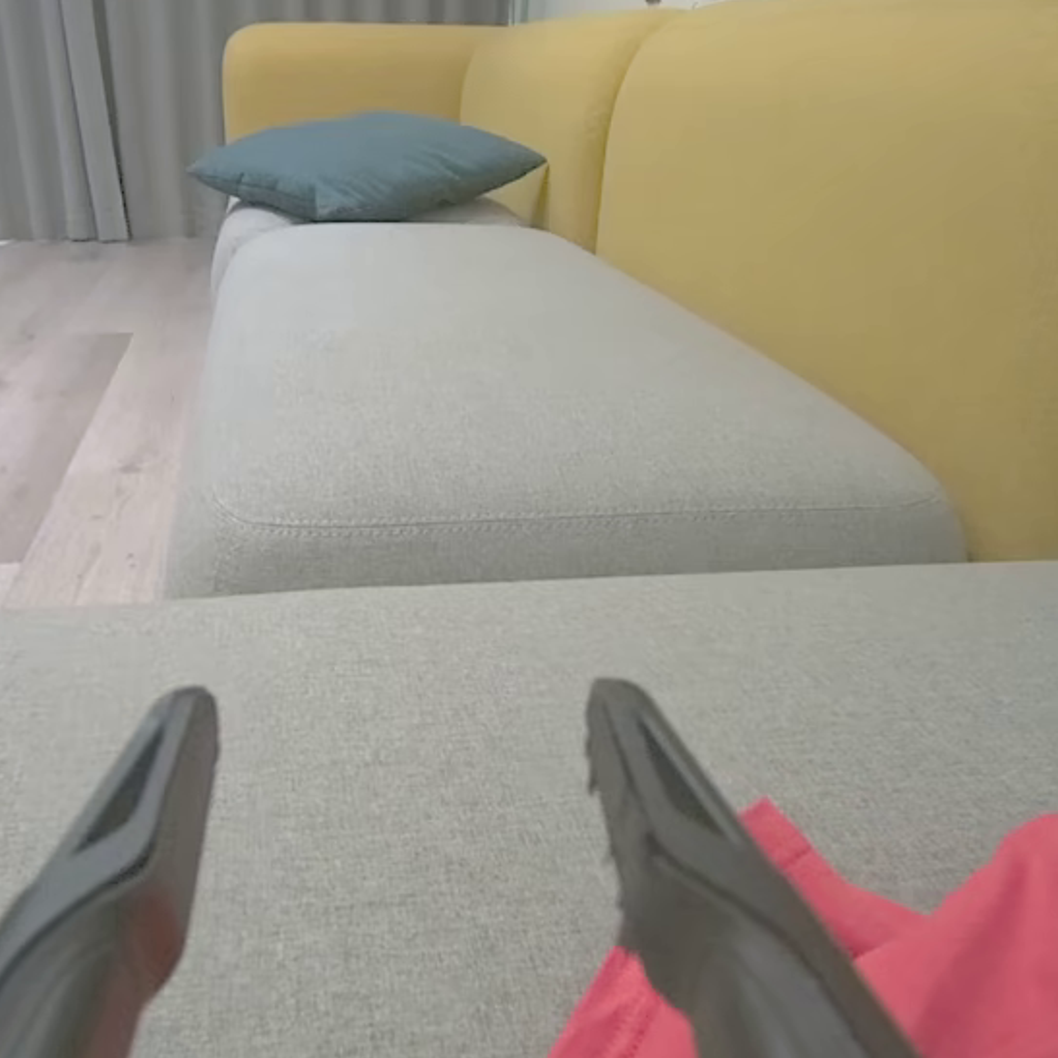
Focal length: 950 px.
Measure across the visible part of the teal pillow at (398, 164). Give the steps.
Physical size ≈ 64.8 cm
Opposite edges: (192, 175), (542, 158)
Apparent size = sqrt((542 - 192)^2 + (175 - 158)^2) = 350 px
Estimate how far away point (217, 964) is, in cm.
25.1
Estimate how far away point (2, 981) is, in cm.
6.9
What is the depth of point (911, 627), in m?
0.411
